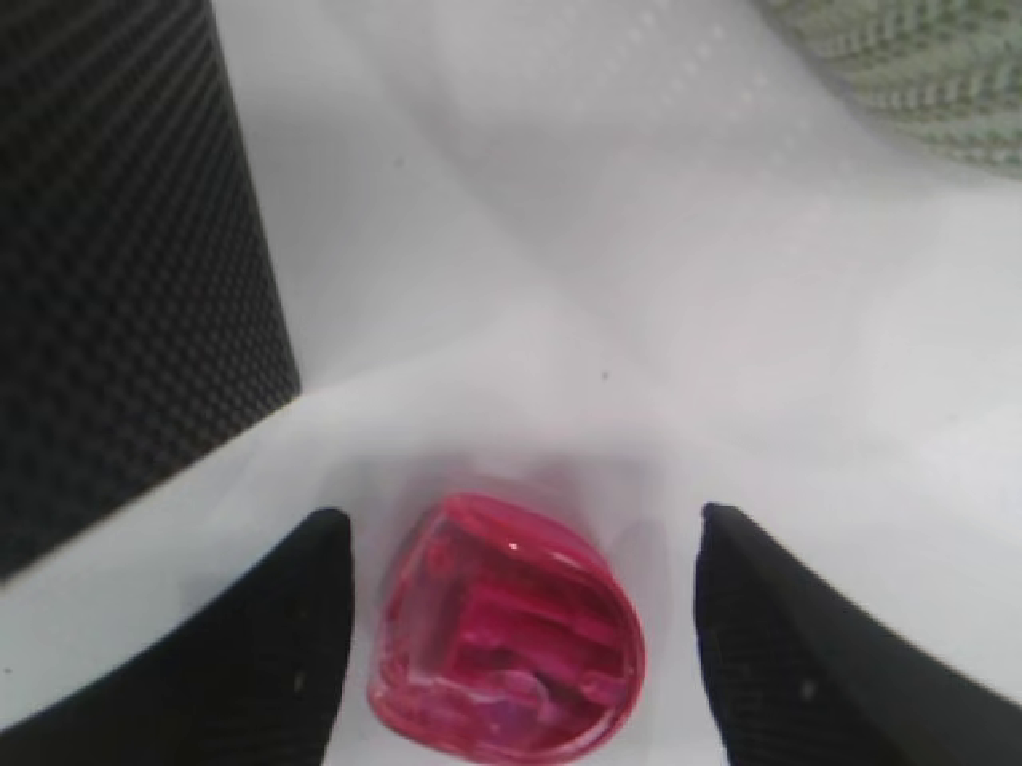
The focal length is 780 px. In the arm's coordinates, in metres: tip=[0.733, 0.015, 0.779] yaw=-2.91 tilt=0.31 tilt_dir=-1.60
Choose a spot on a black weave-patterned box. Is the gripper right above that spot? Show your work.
Black weave-patterned box: at (128, 256)
Spot straight below the gripper: (526, 564)
Gap right in the image ≈ -0.040 m
Gap up in the image ≈ 0.043 m
Image right, in the arm's axes = (cos(yaw), sin(yaw)) = (cos(-2.91), sin(-2.91)) = (-0.973, -0.230)
Image up, in the arm's axes = (-sin(yaw), cos(yaw)) = (0.230, -0.973)
Move = gap right * image right + gap up * image up = -0.040 * (-0.973, -0.230) + 0.043 * (0.230, -0.973) = (0.049, -0.033) m
Goal = tip + move = (0.733, 0.015) + (0.049, -0.033) = (0.782, -0.018) m
Distance to move = sqrt(0.049^2 + (-0.033)^2) = 0.059 m
Lined up (within 0.02 m)? 0.059 >= 0.02, so no
